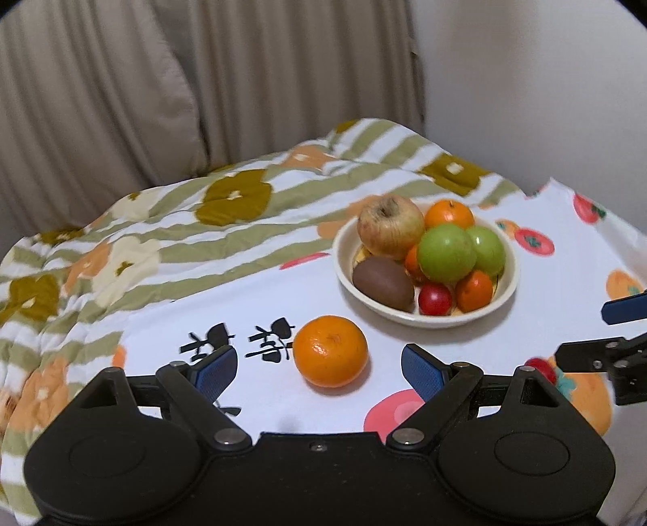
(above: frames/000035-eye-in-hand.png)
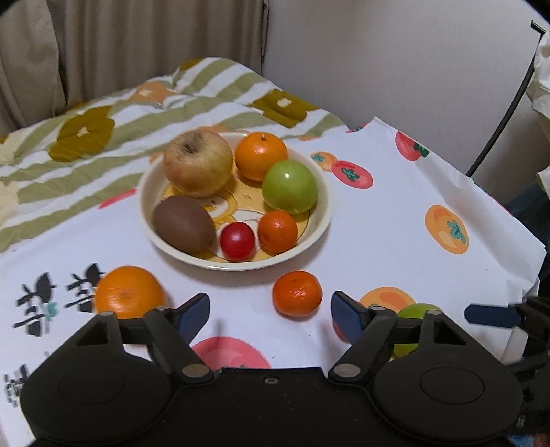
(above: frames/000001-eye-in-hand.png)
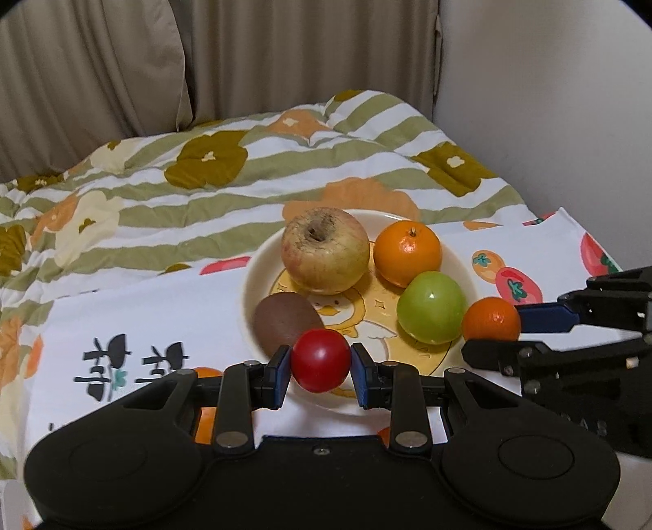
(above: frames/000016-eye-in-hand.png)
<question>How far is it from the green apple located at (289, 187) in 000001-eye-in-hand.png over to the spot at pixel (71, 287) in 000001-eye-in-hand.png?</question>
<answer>9.3 inches.</answer>
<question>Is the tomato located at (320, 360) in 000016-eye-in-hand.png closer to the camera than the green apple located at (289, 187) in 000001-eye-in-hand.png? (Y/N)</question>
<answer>Y.</answer>
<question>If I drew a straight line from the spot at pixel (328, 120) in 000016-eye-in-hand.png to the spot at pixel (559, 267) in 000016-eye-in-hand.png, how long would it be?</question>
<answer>37.1 inches.</answer>
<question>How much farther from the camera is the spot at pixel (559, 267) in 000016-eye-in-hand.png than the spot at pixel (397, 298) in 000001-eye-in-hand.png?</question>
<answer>2.5 inches.</answer>
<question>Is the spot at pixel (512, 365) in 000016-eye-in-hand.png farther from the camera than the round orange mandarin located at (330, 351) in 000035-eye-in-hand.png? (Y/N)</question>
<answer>N.</answer>
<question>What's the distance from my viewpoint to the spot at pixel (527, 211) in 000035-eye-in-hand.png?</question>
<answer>14.9 inches.</answer>
